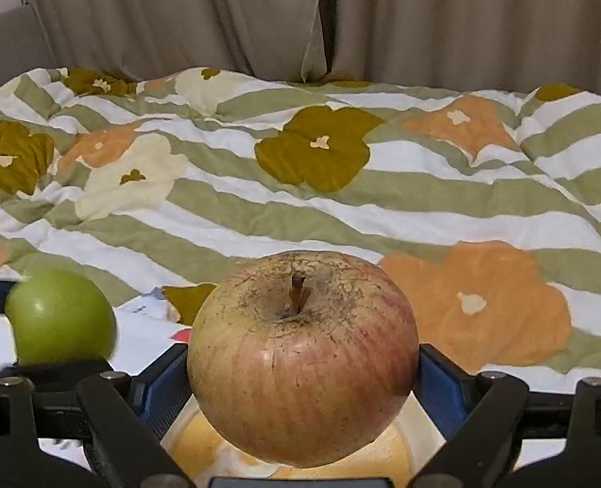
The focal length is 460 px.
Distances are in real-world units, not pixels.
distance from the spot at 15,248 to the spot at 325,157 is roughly 0.66 m
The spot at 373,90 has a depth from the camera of 1.14 m.
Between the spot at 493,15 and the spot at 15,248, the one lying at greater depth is the spot at 493,15.
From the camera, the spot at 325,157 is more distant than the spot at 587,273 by 0.30 m.
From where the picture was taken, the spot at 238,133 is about 1.02 m away.
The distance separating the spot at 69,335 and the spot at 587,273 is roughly 0.65 m.
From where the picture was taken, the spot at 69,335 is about 0.17 m away.
